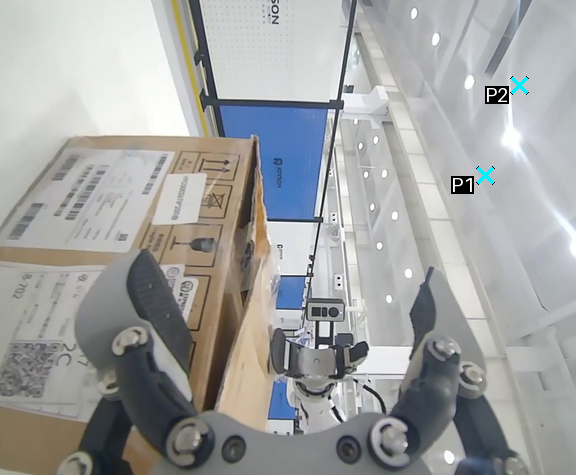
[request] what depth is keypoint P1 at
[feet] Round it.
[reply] 16 ft
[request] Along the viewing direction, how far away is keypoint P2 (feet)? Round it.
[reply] 14 ft
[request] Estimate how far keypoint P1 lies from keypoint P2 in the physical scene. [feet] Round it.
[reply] 5 ft
